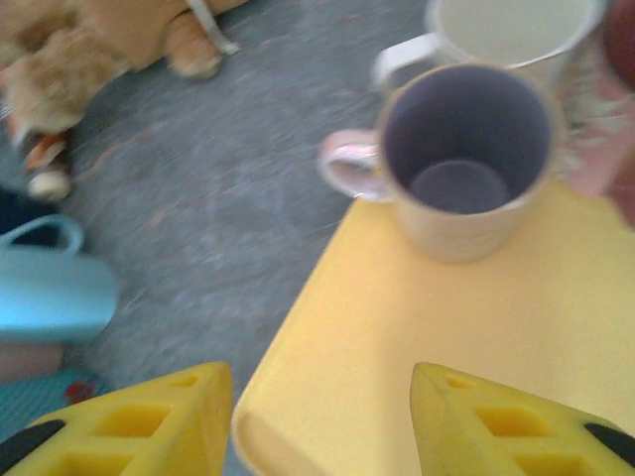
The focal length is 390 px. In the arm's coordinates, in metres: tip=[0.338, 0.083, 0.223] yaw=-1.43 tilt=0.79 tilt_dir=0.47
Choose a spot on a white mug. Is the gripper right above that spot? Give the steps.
White mug: pixel (506, 30)
Where the gripper would land: (409, 360)
Gap right in the picture ≈ 0.076 m
Gap up in the picture ≈ 0.183 m
Picture right, in the arm's axes = (cos(yaw), sin(yaw)) = (cos(-1.43), sin(-1.43)) = (0.140, -0.990)
Picture up, in the arm's axes = (-sin(yaw), cos(yaw)) = (0.990, 0.140)
Move = gap right * picture right + gap up * picture up = 0.076 * (0.140, -0.990) + 0.183 * (0.990, 0.140) = (0.192, -0.050) m
Goal = tip + move = (0.338, 0.083) + (0.192, -0.050) = (0.530, 0.033) m
Length of the move = sqrt(0.192^2 + (-0.050)^2) = 0.198 m
Lined up (within 0.02 m)? 0.198 >= 0.02, so no
